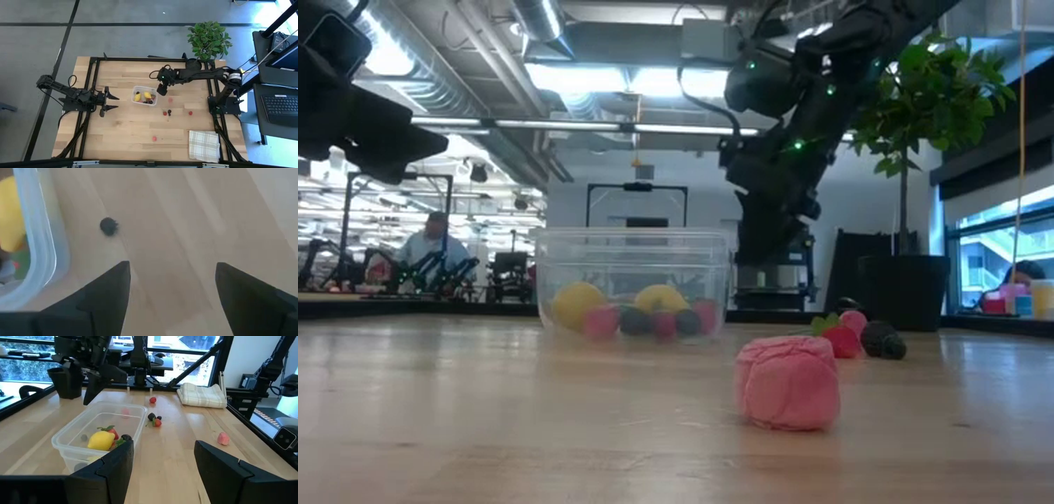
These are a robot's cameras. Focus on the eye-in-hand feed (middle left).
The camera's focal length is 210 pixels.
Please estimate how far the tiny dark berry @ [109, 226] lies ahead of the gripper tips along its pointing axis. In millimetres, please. Approximately 81 mm
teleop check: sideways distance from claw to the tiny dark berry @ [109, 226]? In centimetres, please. 5.2 cm left
